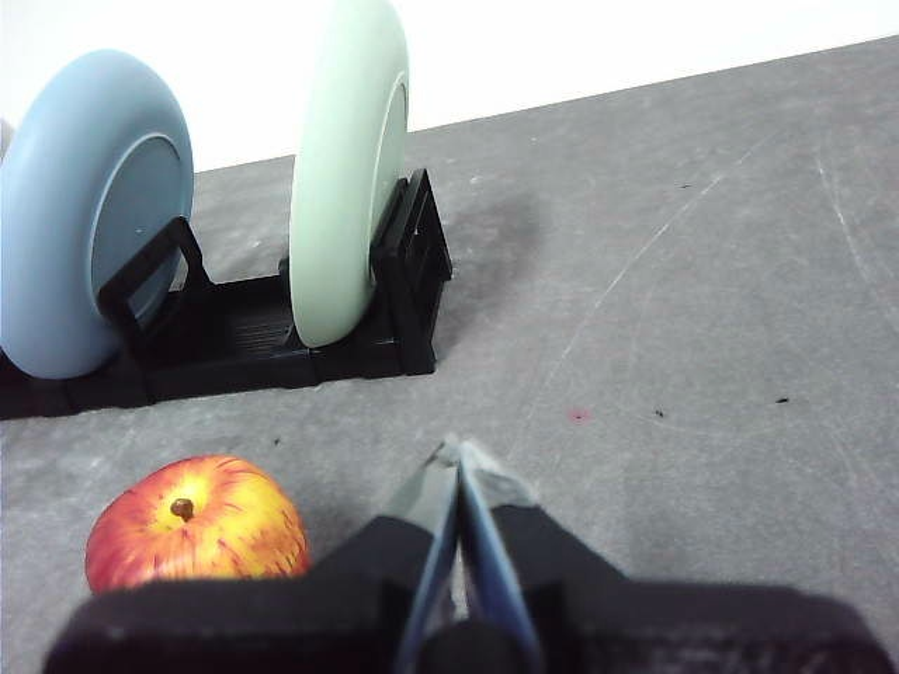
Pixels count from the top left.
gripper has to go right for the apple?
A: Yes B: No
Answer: B: No
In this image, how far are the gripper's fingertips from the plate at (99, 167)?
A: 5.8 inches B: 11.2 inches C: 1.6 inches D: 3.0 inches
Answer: B: 11.2 inches
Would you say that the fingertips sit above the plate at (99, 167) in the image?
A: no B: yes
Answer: A: no
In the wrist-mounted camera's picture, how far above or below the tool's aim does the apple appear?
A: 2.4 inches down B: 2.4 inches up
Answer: A: 2.4 inches down
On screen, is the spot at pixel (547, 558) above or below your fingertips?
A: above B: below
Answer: B: below
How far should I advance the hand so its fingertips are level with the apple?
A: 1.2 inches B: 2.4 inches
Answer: B: 2.4 inches
